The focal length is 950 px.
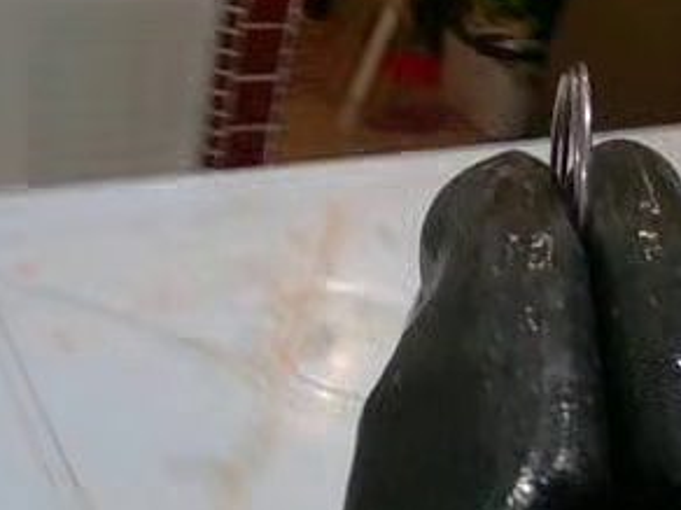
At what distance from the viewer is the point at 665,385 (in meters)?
0.062

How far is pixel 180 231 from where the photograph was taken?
390 mm

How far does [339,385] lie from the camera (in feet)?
1.063

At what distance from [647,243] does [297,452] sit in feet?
0.758

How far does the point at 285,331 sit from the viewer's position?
0.344m

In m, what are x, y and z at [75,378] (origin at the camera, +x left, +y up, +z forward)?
(0.079, -0.036, 0.306)

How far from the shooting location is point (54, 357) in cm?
31.3

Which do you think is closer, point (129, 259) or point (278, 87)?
point (129, 259)

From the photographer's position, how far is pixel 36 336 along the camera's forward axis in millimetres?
320

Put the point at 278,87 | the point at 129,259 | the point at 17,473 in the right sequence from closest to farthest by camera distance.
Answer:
the point at 17,473, the point at 129,259, the point at 278,87

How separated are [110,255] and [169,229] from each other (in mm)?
30

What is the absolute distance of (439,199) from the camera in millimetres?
87

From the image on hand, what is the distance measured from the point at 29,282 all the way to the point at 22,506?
0.334 feet

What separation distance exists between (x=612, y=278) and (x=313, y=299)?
29.4 centimetres

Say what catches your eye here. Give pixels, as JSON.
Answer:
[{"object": "thin metal key ring", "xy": [570, 131]}]

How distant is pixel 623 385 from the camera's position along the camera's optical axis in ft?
0.210

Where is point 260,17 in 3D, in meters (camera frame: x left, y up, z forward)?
(0.070, 0.211, 0.829)
